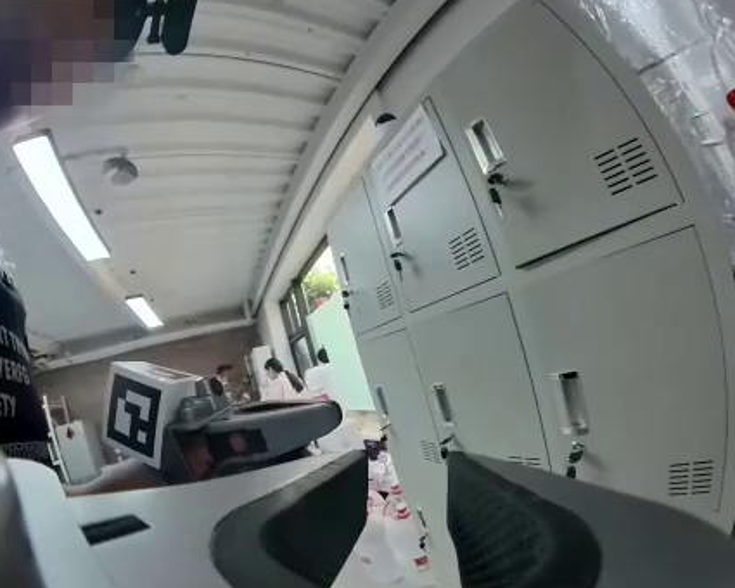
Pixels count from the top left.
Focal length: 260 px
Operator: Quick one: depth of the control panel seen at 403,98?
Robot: There isn't a control panel in this view.
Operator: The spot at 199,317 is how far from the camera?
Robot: About 4.28m from the camera.
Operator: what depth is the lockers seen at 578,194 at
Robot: I'd say 0.29m.
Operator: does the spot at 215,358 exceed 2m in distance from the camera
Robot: Yep
